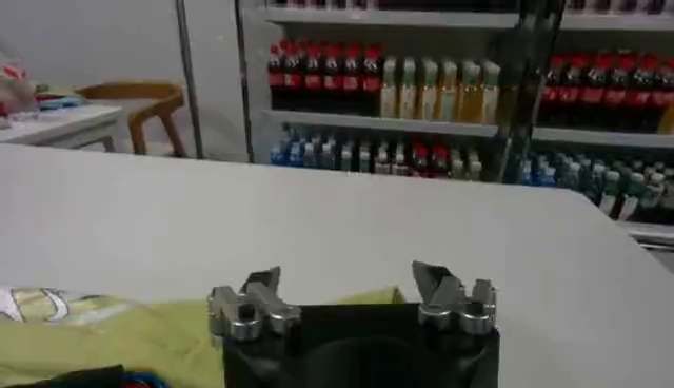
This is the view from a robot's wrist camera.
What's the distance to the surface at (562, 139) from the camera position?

120 cm

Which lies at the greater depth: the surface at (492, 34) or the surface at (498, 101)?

The surface at (492, 34)

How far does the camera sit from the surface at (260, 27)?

176 cm

